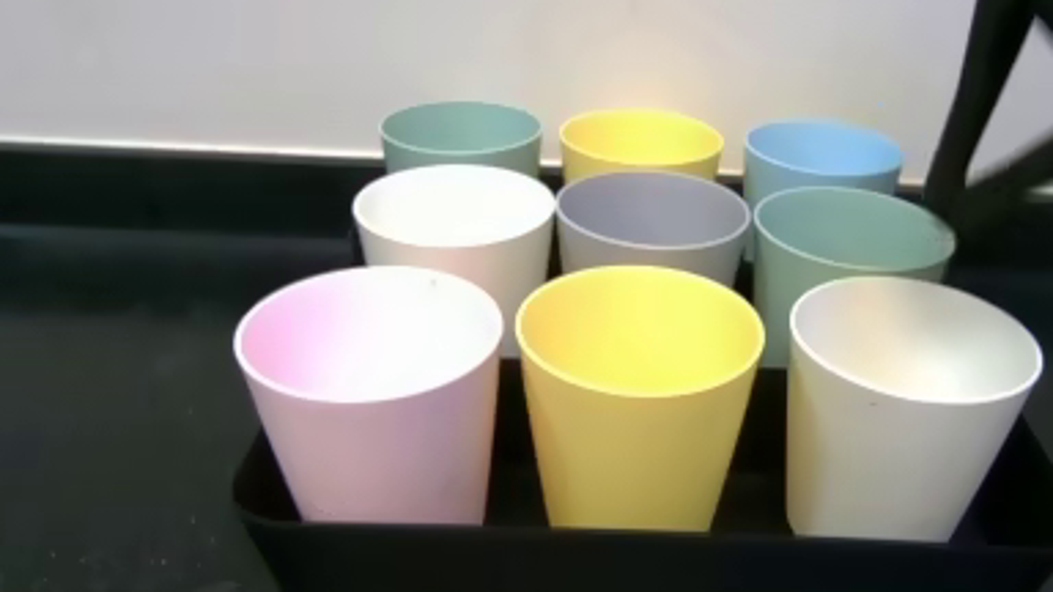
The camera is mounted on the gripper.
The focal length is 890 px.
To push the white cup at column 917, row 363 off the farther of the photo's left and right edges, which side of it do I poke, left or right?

Right.

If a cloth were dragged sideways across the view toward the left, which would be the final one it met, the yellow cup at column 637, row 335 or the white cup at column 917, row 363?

The yellow cup.

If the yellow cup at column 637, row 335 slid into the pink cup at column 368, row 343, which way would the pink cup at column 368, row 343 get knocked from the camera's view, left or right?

Left.

